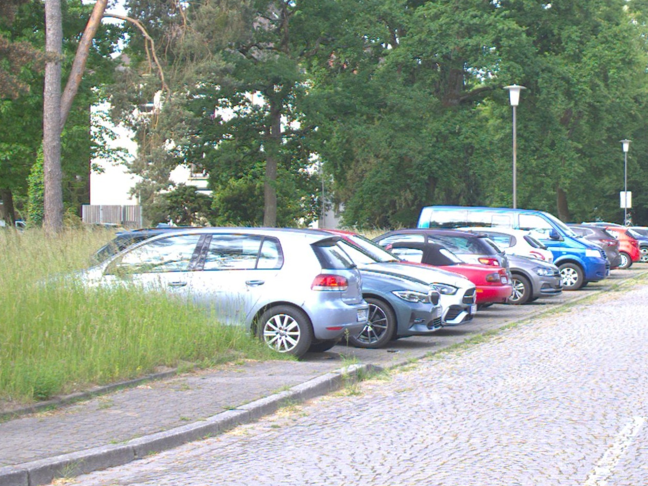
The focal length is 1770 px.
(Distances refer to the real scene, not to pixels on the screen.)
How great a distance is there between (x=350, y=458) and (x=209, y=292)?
7.78m

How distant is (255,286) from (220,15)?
52.1 meters

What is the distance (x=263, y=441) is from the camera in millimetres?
13208

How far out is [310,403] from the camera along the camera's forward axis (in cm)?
1545

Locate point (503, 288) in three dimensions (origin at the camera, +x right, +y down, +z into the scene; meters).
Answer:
(2.97, 0.75, 29.28)

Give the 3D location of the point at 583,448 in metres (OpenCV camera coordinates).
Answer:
(1.79, 1.41, 12.18)

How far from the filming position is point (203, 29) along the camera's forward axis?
71.0 meters

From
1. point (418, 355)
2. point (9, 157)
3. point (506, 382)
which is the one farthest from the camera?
point (9, 157)

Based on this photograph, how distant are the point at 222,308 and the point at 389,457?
7.96 m

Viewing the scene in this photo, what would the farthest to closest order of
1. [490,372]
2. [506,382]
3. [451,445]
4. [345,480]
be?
1. [490,372]
2. [506,382]
3. [451,445]
4. [345,480]

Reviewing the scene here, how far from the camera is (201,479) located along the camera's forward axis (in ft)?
36.8

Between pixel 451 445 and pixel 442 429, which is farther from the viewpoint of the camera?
pixel 442 429

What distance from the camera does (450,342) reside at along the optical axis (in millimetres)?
23591

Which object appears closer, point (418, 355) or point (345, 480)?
point (345, 480)

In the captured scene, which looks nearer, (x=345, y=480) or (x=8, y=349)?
(x=345, y=480)

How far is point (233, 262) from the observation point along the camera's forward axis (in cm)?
2018

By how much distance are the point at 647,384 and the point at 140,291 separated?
5172 millimetres

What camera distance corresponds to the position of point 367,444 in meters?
12.7

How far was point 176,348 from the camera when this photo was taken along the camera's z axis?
55.2 feet

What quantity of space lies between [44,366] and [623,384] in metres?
5.85

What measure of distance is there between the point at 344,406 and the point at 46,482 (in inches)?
205

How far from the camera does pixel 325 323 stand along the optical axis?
19.6m

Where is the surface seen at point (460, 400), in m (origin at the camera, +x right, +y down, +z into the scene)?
(1.22, 1.39, 15.79)
